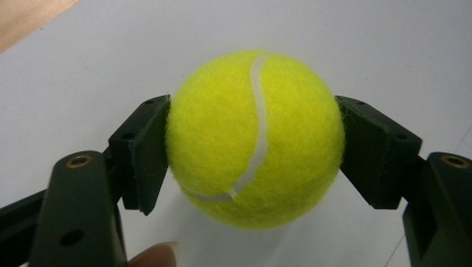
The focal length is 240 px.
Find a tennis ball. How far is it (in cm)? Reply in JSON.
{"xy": [254, 135], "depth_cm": 7.9}
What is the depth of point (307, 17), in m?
0.21
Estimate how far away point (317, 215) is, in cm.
15.7
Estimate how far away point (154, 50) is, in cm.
18.7
